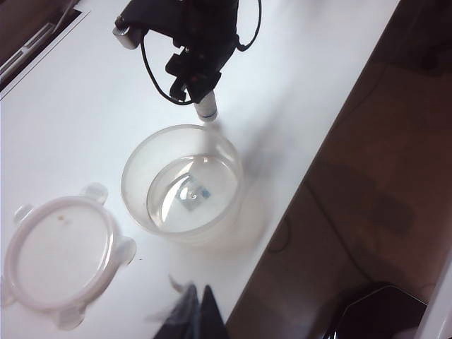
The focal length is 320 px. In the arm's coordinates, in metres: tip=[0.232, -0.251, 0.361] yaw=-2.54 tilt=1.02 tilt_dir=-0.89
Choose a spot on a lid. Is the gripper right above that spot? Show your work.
Lid: pixel (66, 251)
Going straight down, the gripper lands: below the image
Error right in the image: about -0.267 m
Error up in the image: about 0.107 m
Image right, in the arm's axes = (cos(yaw), sin(yaw)) = (cos(-2.54), sin(-2.54)) = (-0.824, -0.566)
Image up, in the arm's axes = (-sin(yaw), cos(yaw)) = (0.566, -0.824)
Move = error right * image right + error up * image up = -0.267 * (-0.824, -0.566) + 0.107 * (0.566, -0.824) = (0.281, 0.063) m
Goal = tip + move = (0.232, -0.251) + (0.281, 0.063) = (0.513, -0.188) m
Length of the move = sqrt(0.281^2 + 0.063^2) = 0.288 m
Lined up (within 0.02 m)? 0.288 >= 0.02, so no
